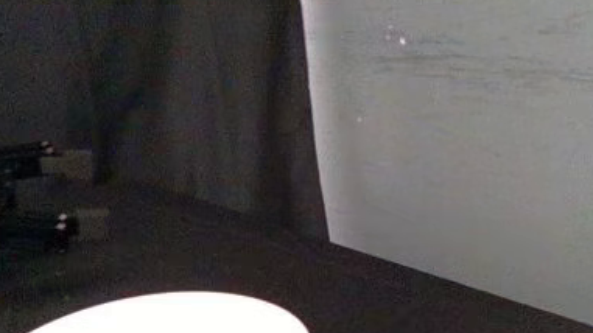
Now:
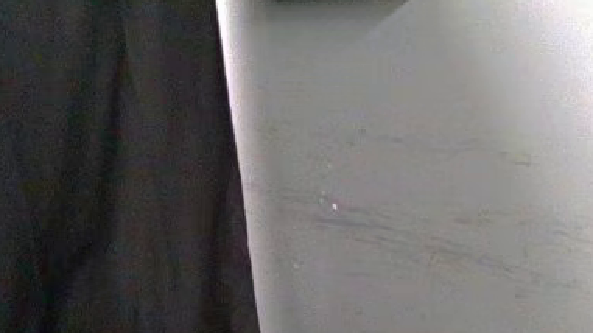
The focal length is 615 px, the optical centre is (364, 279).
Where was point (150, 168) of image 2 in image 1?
[206, 4]
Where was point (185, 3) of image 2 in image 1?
out of view
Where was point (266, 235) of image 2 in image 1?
[328, 89]
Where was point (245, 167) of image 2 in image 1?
[306, 14]
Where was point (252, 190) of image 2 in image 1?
[314, 39]
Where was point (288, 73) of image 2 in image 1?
out of view
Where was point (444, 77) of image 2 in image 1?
out of view
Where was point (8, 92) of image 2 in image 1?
out of view
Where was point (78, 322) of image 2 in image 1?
[132, 170]
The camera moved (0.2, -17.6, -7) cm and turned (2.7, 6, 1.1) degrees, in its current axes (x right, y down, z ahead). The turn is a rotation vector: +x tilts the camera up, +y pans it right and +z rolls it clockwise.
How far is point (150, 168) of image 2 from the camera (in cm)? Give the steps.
Match in image 1: (206, 4)
Lens distortion: small
With the camera's turn undone = (206, 4) rotated by (-2.7, -6, -1.1) degrees = (134, 33)
Parallax in y = 33 − 168 = -135 px
Pixels from centre = 33 − 279 = -246 px
Depth = (focal length × move down − pixels from centre × move ahead) ÷ parallax = (615 × (-17.6) − (-246) × (-7)) ÷ (-135) = (-10824 − 1722) ÷ (-135) = -12546 ÷ (-135) = 92.9 cm
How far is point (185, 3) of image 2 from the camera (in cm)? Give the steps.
Match in image 1: out of view, so can't triangulate
Estimated depth ≈ 86.5 cm
